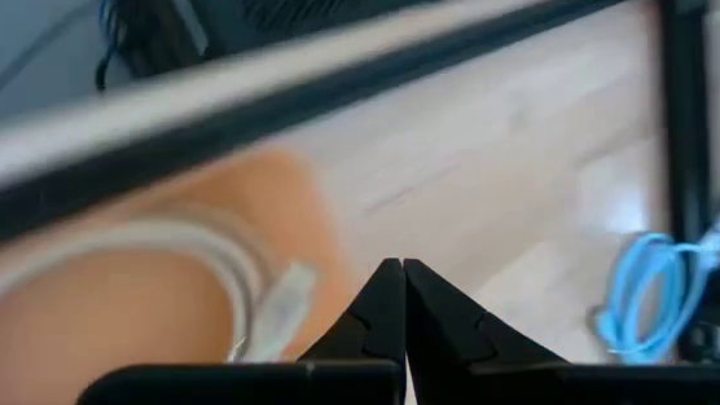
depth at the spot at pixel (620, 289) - 0.408m
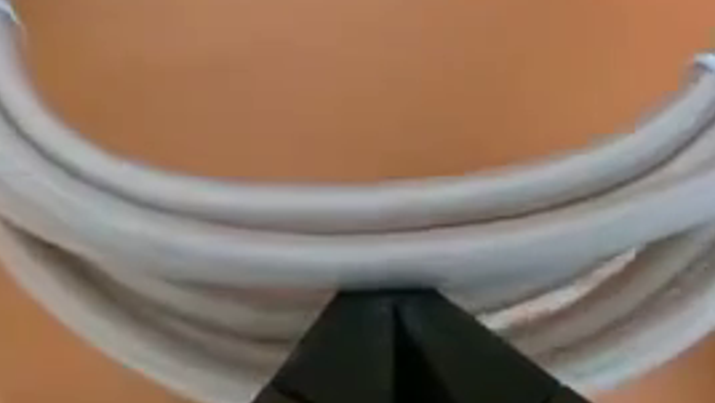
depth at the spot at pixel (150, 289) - 0.112m
